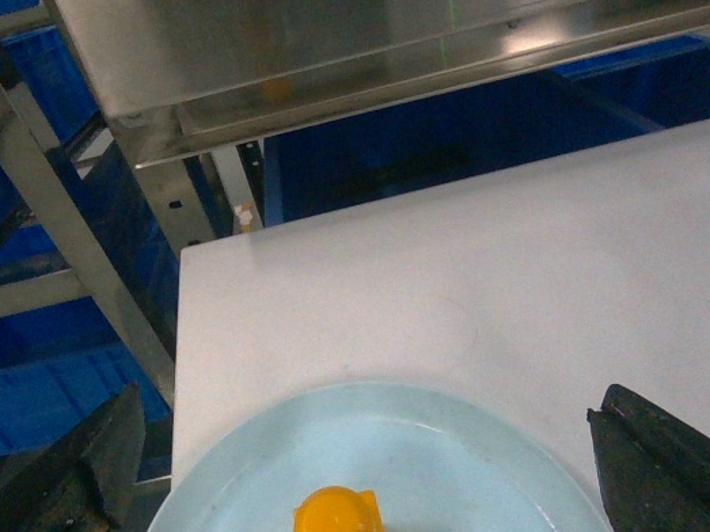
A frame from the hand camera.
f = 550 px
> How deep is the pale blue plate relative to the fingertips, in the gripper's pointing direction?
6 centimetres.
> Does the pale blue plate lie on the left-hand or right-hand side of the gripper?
Right.
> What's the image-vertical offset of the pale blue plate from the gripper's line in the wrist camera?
Down 12 centimetres.
